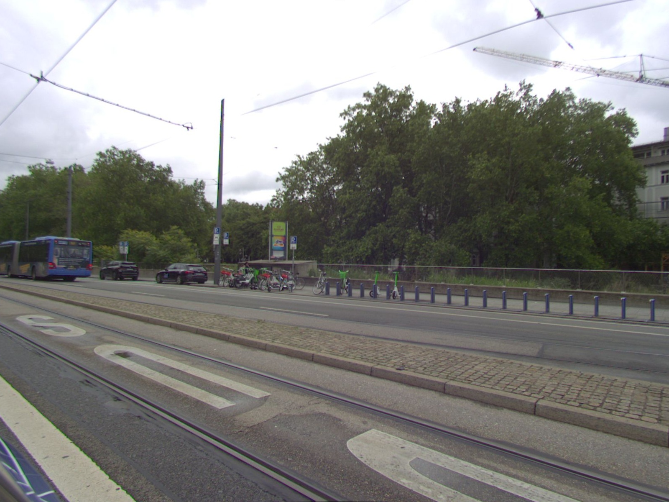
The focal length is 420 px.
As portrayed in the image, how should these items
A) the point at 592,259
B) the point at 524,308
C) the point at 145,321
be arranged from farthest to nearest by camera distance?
the point at 592,259, the point at 524,308, the point at 145,321

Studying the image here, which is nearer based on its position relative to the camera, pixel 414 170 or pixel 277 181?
pixel 414 170

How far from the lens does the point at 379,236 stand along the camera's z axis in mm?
46924

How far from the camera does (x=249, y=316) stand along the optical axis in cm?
1071

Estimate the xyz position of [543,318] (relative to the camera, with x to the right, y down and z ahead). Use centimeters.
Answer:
(606, 191, 1196)

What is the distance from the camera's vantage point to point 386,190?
4924cm

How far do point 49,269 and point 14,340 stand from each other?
2343 cm

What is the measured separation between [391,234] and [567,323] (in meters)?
36.1

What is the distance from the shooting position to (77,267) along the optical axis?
90.1 ft

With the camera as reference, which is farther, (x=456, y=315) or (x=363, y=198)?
(x=363, y=198)

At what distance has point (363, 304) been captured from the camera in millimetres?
15796

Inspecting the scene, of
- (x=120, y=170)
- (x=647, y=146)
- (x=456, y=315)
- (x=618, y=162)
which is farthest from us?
(x=120, y=170)

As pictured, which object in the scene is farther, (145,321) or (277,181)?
(277,181)

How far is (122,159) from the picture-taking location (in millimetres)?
65042

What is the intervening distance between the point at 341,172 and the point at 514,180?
1997 cm

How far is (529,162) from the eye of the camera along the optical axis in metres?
37.8

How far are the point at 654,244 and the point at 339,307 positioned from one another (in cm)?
4801

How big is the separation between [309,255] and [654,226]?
40.5 metres

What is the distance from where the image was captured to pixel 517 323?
10769mm

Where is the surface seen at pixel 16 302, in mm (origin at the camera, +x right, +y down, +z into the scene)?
(-10780, 1692, 14372)

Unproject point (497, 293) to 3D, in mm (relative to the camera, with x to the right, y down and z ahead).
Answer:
(7405, 1847, 18760)

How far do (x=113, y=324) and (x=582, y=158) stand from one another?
45.6m

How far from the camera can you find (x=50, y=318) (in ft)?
33.0
